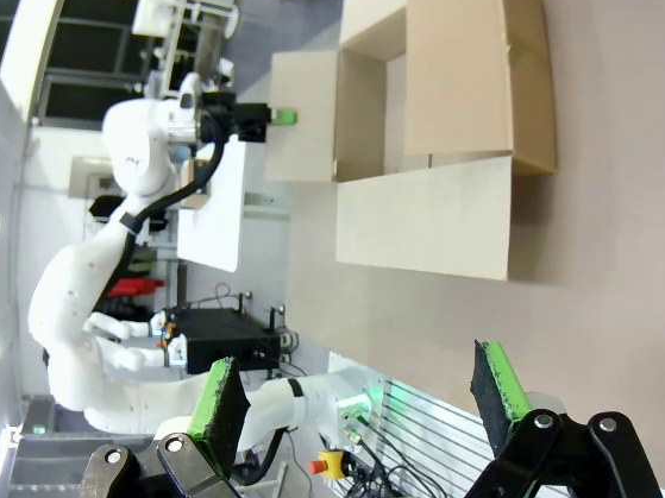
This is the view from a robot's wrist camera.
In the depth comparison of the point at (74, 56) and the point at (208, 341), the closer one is the point at (208, 341).
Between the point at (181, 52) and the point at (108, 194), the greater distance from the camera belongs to the point at (108, 194).
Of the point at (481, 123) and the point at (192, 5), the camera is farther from the point at (192, 5).
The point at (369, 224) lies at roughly 0.6 m from the camera.
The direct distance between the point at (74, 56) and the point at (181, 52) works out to 1.8 m.
